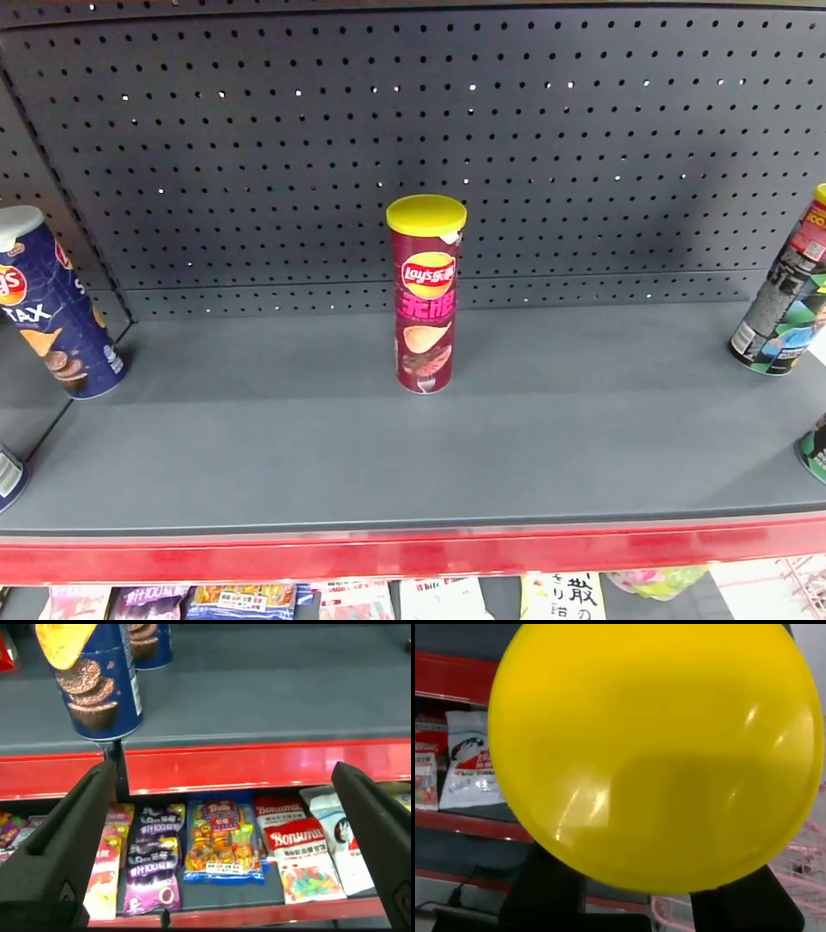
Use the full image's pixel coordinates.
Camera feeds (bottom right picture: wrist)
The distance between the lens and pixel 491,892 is 39 in.
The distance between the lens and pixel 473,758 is 25 in.
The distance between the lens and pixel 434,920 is 11 in.
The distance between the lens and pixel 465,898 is 39 in.
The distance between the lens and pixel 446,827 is 26 in.
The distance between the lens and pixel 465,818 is 25 in.
